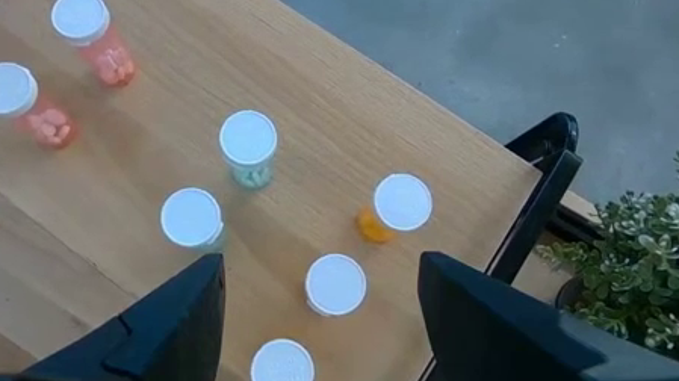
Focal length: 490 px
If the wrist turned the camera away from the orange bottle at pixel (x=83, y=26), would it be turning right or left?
right
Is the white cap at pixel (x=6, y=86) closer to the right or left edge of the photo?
left
